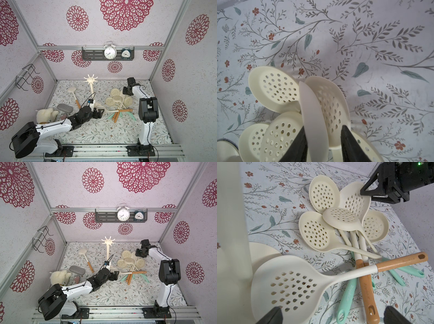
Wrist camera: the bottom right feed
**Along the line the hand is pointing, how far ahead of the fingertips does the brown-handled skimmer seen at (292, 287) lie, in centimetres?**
9.4 cm

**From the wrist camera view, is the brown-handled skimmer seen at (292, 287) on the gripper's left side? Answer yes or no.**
yes

